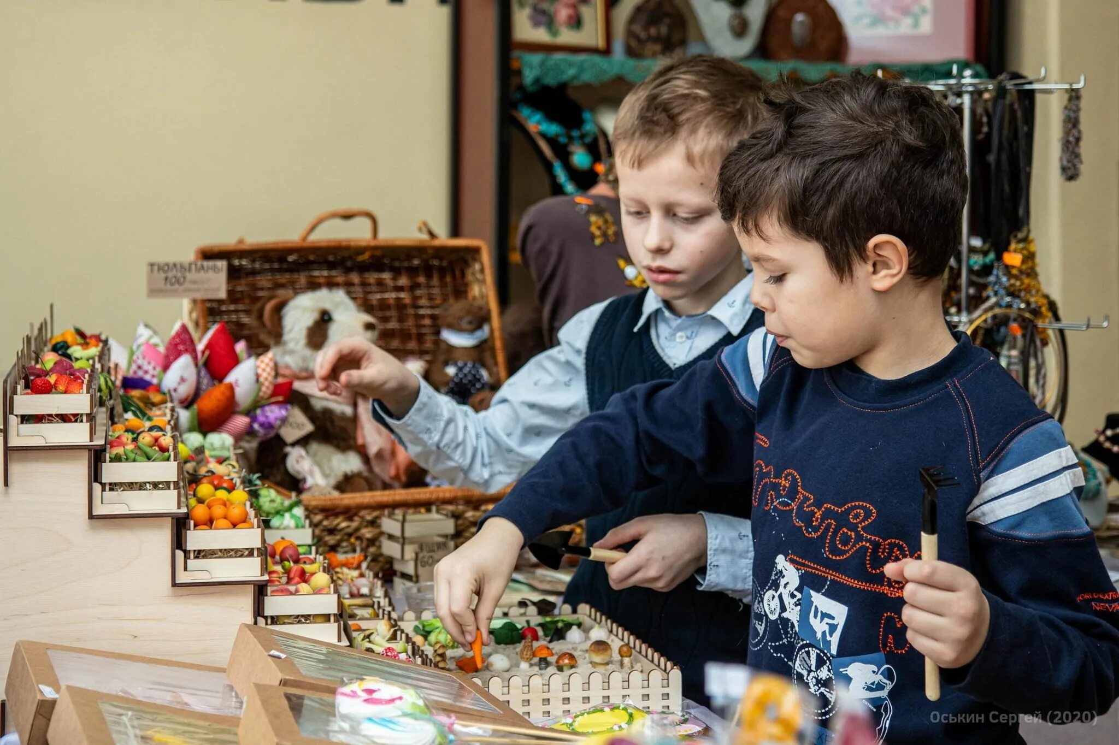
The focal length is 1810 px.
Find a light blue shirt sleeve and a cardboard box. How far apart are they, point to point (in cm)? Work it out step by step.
Light blue shirt sleeve: at (505, 420), depth ≈ 156.2 cm
Cardboard box: at (351, 664), depth ≈ 109.2 cm
Offset across the image ≈ 15.7 cm
Depth offset = 156.2 − 109.2 = 47.0 cm
Distance = √(offset across the image² + depth offset²) = √(15.7² + 47.0²) = 49.6 cm
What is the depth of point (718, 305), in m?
1.456
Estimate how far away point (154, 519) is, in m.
1.237
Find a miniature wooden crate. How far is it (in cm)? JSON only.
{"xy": [593, 684], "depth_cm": 123.3}
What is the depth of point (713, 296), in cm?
147.9
